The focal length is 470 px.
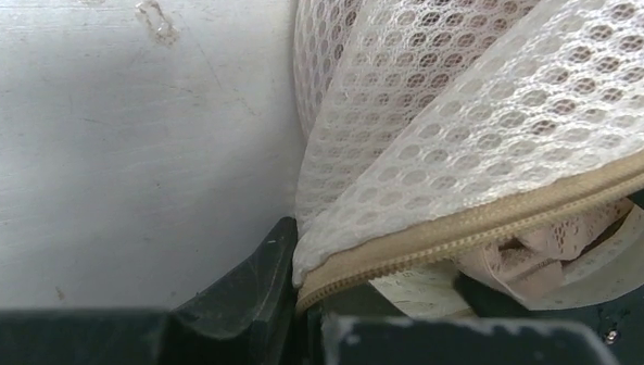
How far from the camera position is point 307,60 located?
12.2 cm

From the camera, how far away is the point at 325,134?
10.5 centimetres

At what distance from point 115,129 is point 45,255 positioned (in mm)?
36

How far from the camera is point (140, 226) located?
12.7 cm

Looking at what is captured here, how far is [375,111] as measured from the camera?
0.099 meters

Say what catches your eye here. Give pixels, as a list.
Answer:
- bra [528,250]

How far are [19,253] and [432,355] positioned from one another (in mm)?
116

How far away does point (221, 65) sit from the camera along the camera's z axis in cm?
12.7

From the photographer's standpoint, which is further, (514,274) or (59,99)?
(514,274)

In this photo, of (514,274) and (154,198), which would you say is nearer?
(154,198)

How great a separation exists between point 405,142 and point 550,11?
0.031 meters

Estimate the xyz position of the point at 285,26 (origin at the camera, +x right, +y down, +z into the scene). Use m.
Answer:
(-0.011, -0.044, 0.133)

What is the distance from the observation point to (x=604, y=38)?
72mm

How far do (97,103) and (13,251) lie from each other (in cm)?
4.1

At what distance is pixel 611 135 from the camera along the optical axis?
0.072 meters

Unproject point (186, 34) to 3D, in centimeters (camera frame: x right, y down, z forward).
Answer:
(-3.5, -3.8, 12.0)

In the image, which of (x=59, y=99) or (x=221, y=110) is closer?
(x=59, y=99)

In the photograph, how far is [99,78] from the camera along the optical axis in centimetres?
11.2
